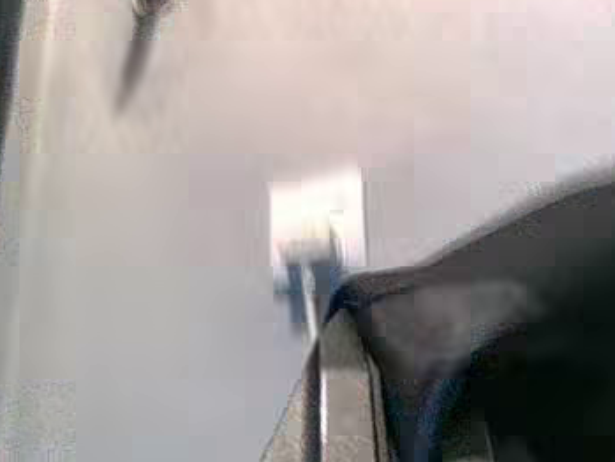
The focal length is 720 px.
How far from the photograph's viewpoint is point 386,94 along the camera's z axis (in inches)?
17.80

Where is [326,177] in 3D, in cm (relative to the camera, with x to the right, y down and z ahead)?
(1.2, -3.4, 45.5)

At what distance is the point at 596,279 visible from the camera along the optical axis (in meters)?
0.094

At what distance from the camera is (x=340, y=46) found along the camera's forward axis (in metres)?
0.481

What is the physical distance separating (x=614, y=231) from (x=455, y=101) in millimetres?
339

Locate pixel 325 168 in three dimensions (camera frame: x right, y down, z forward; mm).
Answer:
(11, -40, 458)

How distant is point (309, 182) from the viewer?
46.0cm

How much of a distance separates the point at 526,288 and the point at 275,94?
0.418 meters

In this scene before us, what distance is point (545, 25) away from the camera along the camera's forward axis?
41.5 centimetres

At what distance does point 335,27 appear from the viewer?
488 millimetres

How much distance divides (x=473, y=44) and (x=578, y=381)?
372 millimetres

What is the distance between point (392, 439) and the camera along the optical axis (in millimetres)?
79

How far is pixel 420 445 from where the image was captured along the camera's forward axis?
76mm

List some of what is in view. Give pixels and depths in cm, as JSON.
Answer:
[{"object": "black garment", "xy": [584, 307], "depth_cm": 9.2}]

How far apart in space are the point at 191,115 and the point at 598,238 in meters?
0.453
